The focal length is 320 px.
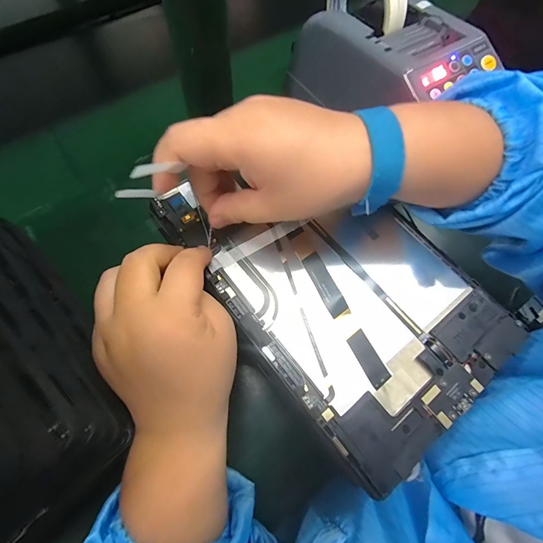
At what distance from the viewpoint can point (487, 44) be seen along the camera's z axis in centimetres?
29.2

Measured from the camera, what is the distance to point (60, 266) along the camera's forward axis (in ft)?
1.16

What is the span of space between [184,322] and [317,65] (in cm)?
32.1

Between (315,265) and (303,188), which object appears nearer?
(303,188)

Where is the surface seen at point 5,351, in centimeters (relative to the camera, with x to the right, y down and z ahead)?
(-13.4, 4.0, 16.2)

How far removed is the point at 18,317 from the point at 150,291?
0.10 metres

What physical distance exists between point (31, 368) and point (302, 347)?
0.15 metres

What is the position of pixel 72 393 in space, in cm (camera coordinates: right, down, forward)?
(-11.0, 6.8, 17.9)

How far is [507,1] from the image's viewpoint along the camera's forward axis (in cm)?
43.9

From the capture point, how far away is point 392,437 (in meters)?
0.18

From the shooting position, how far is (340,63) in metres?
0.32

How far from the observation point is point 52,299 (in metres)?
0.25

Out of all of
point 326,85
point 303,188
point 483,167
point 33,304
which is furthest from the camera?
point 326,85

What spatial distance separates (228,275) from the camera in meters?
0.22

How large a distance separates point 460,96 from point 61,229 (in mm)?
406

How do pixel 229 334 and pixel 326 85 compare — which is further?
pixel 326 85

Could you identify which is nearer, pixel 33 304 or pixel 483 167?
pixel 483 167

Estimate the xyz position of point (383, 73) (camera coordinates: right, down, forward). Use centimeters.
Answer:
(9.9, -17.4, 28.2)

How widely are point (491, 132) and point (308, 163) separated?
11.3 cm

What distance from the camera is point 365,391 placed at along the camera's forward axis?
194 mm

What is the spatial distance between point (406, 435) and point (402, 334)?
0.192 ft

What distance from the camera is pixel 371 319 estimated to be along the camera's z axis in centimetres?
21.3

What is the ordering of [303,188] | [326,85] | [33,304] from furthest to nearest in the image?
[326,85], [33,304], [303,188]
